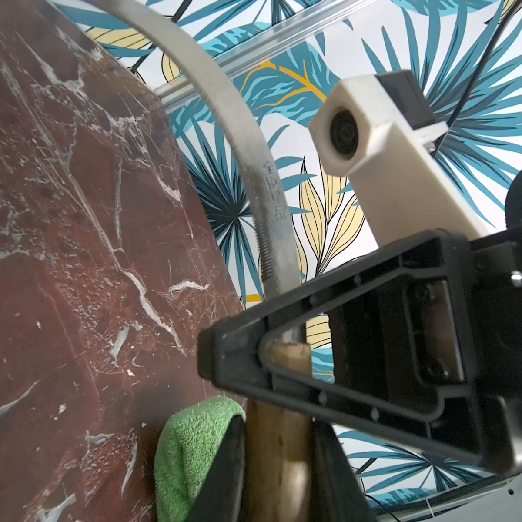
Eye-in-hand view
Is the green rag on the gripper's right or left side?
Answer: Left
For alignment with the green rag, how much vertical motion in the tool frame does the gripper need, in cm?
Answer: Down by 11.8 centimetres
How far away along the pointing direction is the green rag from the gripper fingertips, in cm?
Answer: 8.1 centimetres
